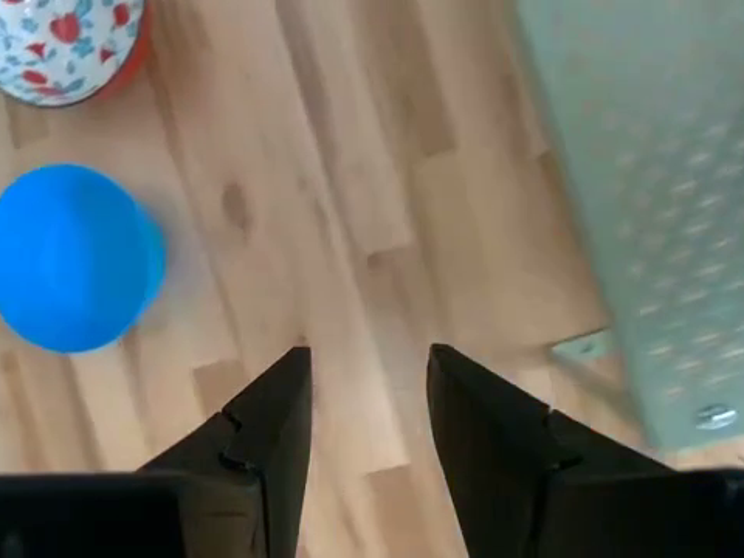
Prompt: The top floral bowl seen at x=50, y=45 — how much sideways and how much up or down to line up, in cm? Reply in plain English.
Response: Shift 20.2 cm left and 8.8 cm up.

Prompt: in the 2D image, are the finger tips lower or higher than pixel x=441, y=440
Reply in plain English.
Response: In the 2D image, the finger tips appear higher than pixel x=441, y=440.

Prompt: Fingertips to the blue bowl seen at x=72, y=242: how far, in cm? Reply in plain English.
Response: The blue bowl seen at x=72, y=242 is 32.2 cm away.

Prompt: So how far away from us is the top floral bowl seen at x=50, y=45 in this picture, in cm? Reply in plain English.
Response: 34.2 cm or so.

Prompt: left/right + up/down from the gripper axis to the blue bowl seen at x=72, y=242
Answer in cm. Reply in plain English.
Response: Shift 19.6 cm left and 4.4 cm down.

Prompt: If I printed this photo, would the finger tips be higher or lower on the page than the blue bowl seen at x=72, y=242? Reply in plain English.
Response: The finger tips are lower in the photo.

